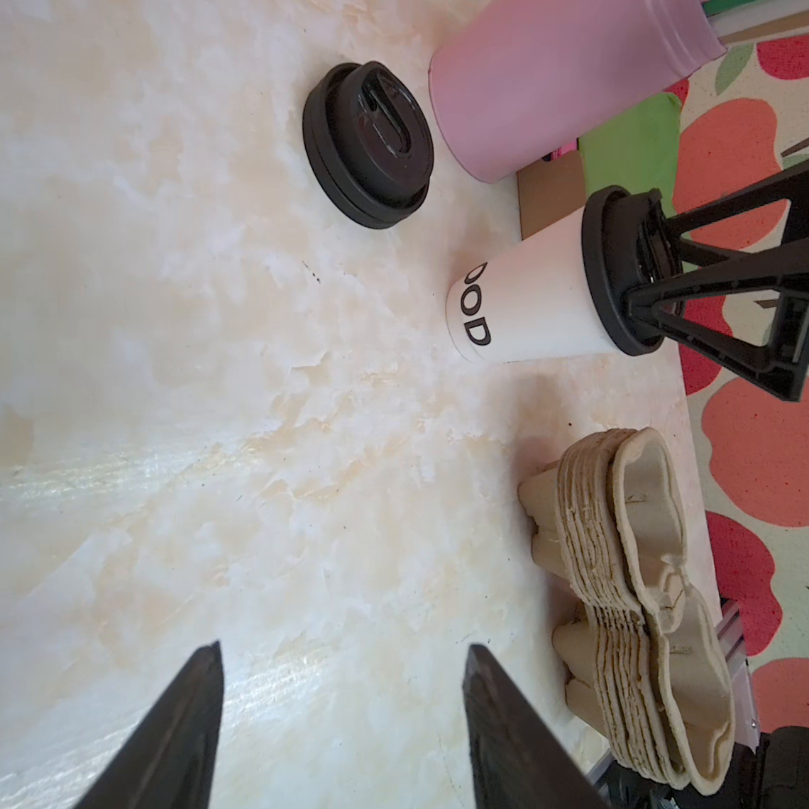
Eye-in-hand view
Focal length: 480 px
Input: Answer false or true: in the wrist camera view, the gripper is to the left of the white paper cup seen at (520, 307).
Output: true
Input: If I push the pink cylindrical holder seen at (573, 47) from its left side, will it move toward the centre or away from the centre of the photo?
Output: away from the centre
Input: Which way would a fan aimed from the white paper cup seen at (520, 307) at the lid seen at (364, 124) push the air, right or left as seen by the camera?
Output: left
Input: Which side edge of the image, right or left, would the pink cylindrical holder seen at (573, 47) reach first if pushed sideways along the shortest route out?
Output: right
